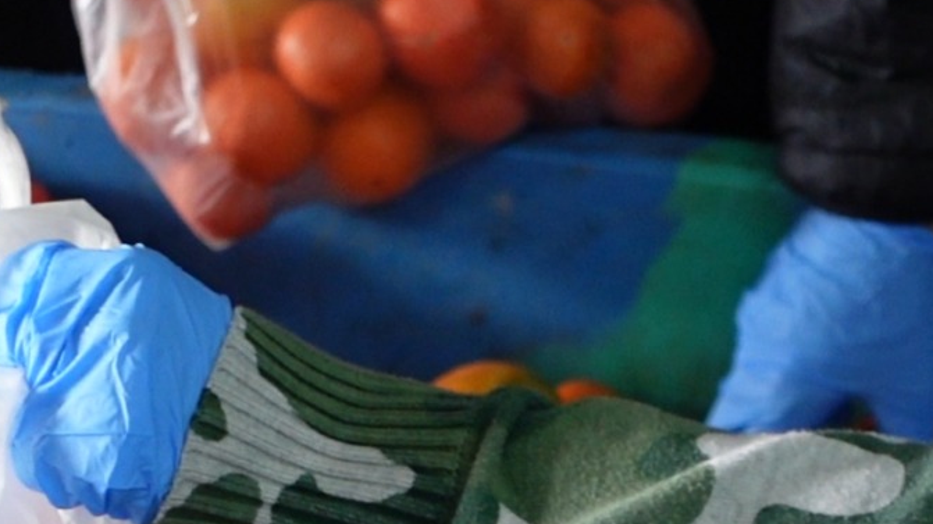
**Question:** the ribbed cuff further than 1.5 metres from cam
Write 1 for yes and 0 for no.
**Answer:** 0

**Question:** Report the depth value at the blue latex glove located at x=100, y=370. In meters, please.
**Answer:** Approximately 1.015 metres

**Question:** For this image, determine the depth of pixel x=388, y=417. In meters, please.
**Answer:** Approximately 1.066 metres

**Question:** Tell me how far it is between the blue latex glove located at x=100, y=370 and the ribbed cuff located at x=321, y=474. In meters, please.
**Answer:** Approximately 0.079 metres

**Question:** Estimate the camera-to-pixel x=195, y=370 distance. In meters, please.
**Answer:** Approximately 1.024 metres

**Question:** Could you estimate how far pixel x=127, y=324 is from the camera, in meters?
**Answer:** Approximately 1.013 metres

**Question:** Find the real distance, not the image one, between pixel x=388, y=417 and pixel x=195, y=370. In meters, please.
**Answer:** Approximately 0.074 metres

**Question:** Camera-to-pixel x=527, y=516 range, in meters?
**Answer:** Approximately 1.064 metres

